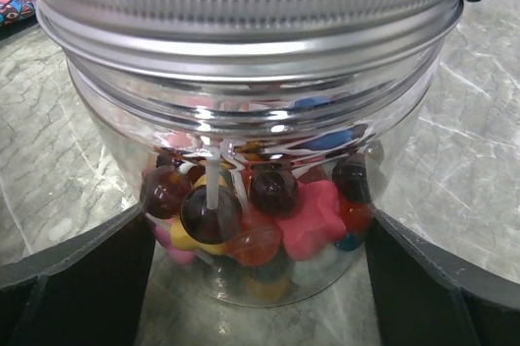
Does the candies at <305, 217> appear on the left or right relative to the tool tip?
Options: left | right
right
